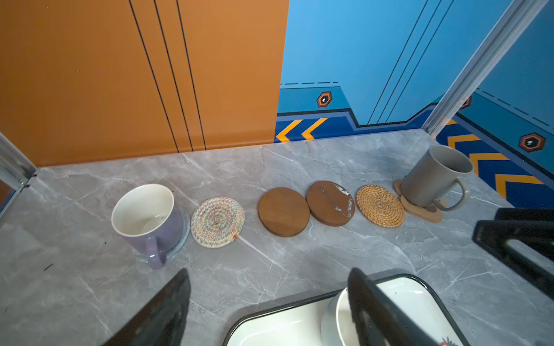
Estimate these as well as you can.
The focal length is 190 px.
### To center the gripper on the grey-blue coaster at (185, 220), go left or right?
left

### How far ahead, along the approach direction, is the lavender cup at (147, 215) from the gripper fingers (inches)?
8.7

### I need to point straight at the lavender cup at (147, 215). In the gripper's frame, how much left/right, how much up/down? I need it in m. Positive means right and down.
[-0.220, 0.140]

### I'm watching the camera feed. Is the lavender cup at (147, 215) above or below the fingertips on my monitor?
Above

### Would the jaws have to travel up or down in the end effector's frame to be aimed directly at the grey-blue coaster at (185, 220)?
down

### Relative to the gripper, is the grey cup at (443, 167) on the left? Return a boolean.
False

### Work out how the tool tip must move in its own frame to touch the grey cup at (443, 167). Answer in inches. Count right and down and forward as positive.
[13.5, 3.1, 10.8]

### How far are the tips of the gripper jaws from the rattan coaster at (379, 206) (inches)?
17.1

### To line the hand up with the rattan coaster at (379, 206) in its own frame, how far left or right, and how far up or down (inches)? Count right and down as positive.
[10.1, 7.2]

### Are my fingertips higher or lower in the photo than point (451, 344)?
Higher

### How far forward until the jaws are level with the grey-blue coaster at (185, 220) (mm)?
242

